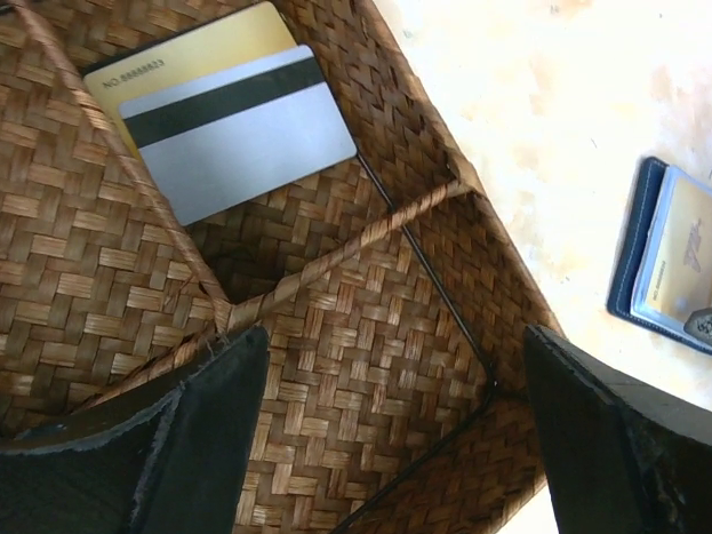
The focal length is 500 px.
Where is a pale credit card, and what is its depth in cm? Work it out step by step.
Position in the image: (236, 132)
Endpoints: (215, 75), (263, 193)
Size in the image = sqrt((263 - 215)^2 + (193 - 75)^2) = 127 px
True size: about 5.5 cm
Depth = focal length * true size / size in the image = 500 * 5.5 / 127 = 21.7 cm
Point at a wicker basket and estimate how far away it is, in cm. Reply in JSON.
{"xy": [78, 294], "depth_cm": 19.6}
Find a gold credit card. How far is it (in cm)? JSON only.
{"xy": [694, 239], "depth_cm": 30.5}
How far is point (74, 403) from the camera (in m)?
0.194
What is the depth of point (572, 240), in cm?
28.5
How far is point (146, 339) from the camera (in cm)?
20.3
